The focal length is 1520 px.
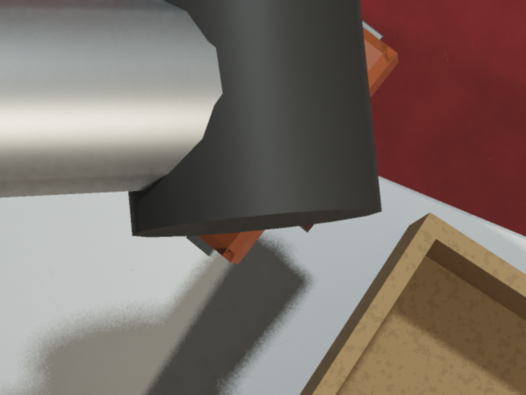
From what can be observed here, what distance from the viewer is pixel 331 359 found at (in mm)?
847

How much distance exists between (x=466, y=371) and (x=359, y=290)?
8.2 centimetres

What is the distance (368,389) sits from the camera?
93.2 centimetres

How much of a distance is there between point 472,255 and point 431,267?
117 millimetres

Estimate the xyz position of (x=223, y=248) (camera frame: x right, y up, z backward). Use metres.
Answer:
(-0.017, -0.022, -0.648)

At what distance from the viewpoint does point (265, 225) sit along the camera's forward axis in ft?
1.80

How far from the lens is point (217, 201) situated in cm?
49.0

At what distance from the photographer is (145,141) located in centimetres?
48.2

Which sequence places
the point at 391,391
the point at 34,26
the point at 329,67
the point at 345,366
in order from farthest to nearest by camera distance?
the point at 391,391 → the point at 345,366 → the point at 329,67 → the point at 34,26

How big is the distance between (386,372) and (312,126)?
0.46 metres

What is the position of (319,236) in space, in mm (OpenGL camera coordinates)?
(35, -24, -943)

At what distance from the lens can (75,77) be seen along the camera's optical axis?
46.5 cm

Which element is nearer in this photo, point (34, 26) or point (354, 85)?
point (34, 26)

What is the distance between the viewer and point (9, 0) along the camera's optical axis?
470 mm

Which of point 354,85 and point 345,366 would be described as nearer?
point 354,85

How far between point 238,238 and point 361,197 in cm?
14.7

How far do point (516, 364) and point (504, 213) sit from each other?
825mm

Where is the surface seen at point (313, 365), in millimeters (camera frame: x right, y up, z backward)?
(31, -104, -937)

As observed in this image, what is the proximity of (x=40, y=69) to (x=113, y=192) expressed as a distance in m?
0.49

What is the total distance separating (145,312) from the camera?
3.081 feet

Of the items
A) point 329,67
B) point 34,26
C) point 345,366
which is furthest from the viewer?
point 345,366

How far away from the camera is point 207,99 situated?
19.26 inches

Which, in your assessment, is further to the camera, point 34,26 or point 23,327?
point 23,327
